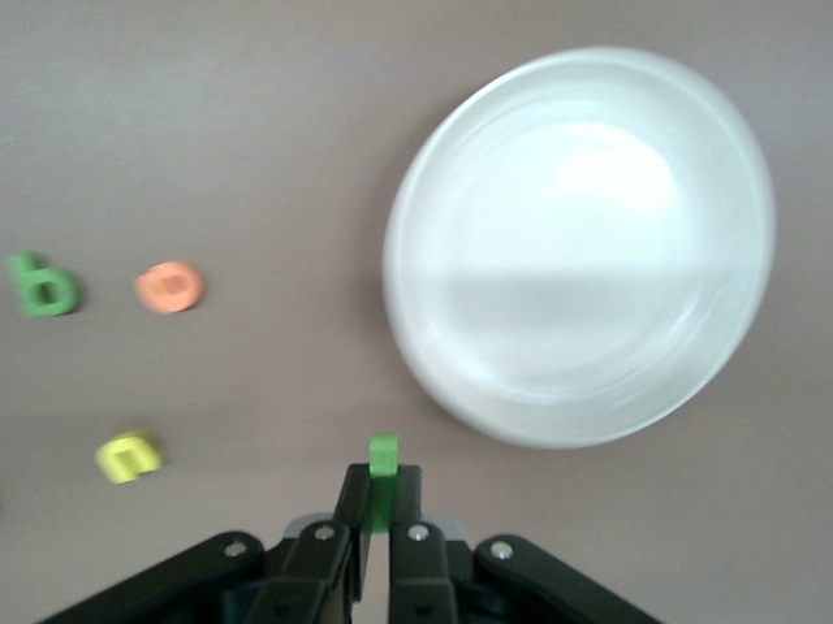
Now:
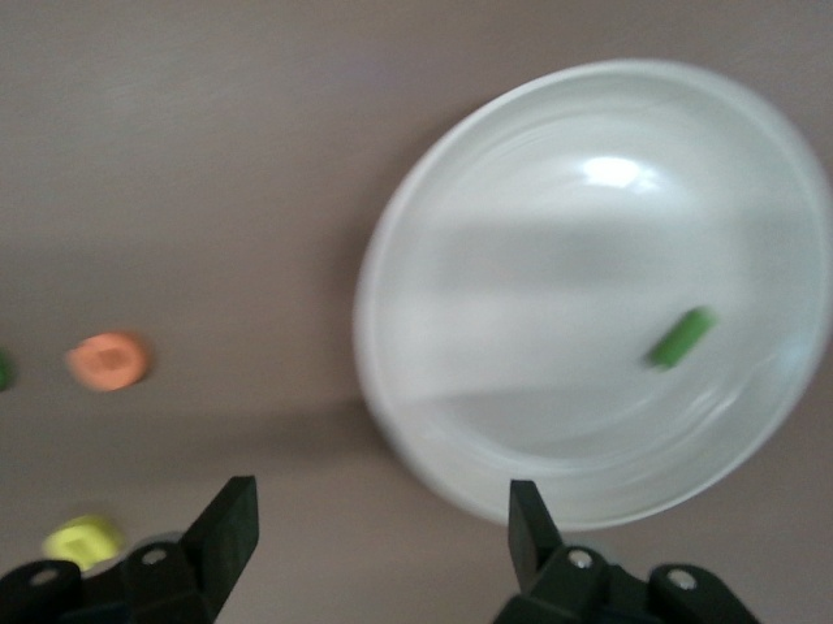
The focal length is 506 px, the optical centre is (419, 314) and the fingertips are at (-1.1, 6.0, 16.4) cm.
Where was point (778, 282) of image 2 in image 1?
[727, 231]
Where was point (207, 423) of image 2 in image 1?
[251, 346]
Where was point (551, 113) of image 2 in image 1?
[532, 94]
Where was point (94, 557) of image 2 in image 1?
[141, 467]
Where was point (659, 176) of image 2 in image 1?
[625, 145]
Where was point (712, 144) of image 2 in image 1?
[668, 120]
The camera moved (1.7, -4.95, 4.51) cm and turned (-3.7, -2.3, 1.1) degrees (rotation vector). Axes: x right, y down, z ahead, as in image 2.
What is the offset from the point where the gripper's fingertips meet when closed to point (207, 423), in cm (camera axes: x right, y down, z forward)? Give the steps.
Match in image 1: (251, 346)
Lens distortion: small
Without the rotation = (251, 346) rotated by (3.7, 2.3, -1.1) degrees = (274, 316)
Parallax in y = 316 − 423 = -107 px
Pixels from centre = 316 − 314 = 2 px
Depth = (focal length × move down − pixels from centre × move ahead) / parallax = (506 × (-4.95) − 2 × 4.51) / (-107) = (-2504.7 − 9.02) / (-107) = -2513.72 / (-107) = 23.5 cm
Right of the camera = (x − centre x) × depth / focal length = (207 − 419) × 23.5 / 506 = -9.8 cm
Down from the camera = (y − centre y) × depth / focal length = (423 − 314) × 23.5 / 506 = 5.1 cm
From the fingertips = (right, down, depth) − fingertips = (-9.8, 5.1, 23.5) − (-1.1, 6.0, 16.4) = (-8.7, -0.9, 7.1) cm
If I closed now, would that point be between the fingertips? no
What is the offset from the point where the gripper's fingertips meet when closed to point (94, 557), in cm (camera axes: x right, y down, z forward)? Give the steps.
Match in image 1: (141, 467)
Lens distortion: small
Without the rotation = (141, 467) rotated by (3.7, 2.3, -1.1) degrees = (174, 434)
Parallax in y = 434 − 557 = -123 px
Pixels from centre = 434 − 314 = 120 px
Depth = (focal length × move down − pixels from centre × move ahead) / parallax = (506 × (-4.95) − 120 × 4.51) / (-123) = (-2504.7 − 541.2) / (-123) = -3045.9 / (-123) = 24.8 cm
Right of the camera ≈ -16.2 cm
Down from the camera ≈ 12.1 cm
From the fingertips = (right, down, depth) − fingertips = (-16.2, 12.1, 24.8) − (-1.1, 6.0, 16.4) = (-15.1, 6.1, 8.4) cm
If I closed now, would that point be between the fingertips? no
